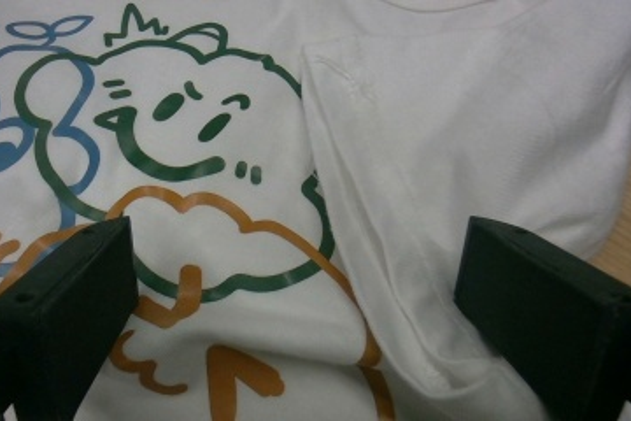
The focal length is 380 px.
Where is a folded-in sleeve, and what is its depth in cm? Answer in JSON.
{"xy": [384, 264], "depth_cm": 8.9}
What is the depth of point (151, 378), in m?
0.082
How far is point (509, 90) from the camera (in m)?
0.117
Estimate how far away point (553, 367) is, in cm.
6.5
